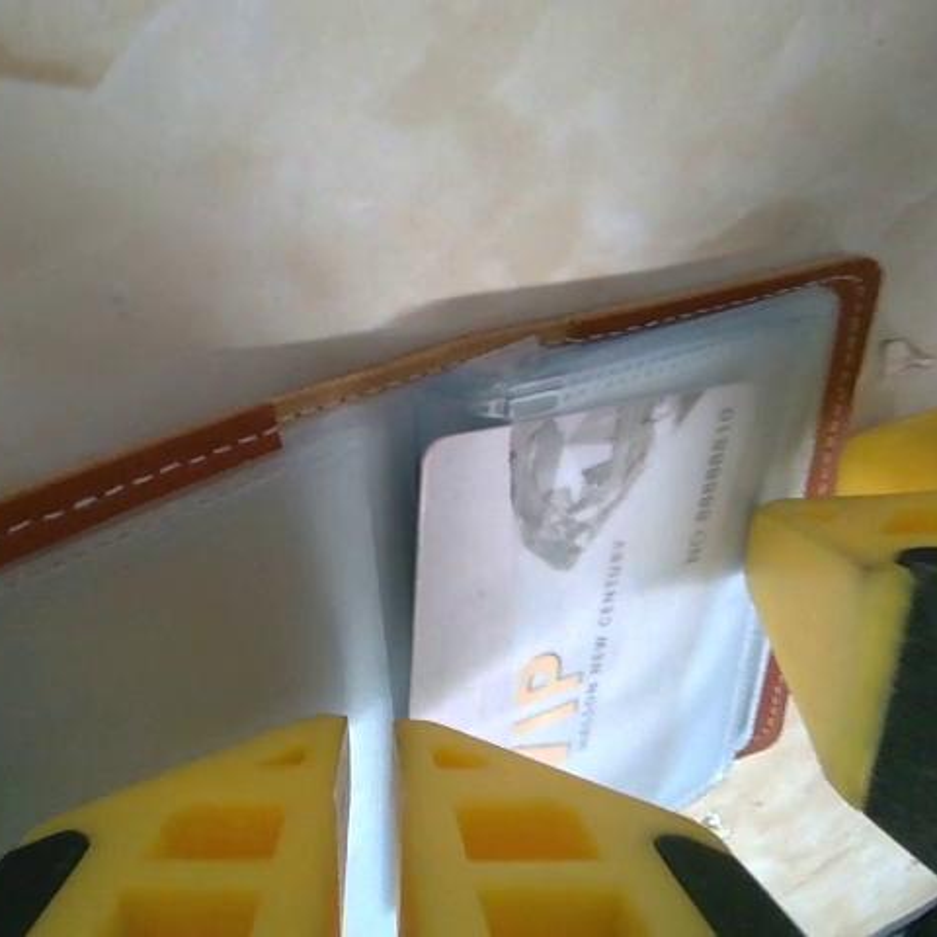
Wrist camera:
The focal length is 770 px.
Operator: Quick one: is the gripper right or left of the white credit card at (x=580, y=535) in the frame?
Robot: Left.
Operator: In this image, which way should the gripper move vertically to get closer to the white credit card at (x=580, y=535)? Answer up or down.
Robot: Up.
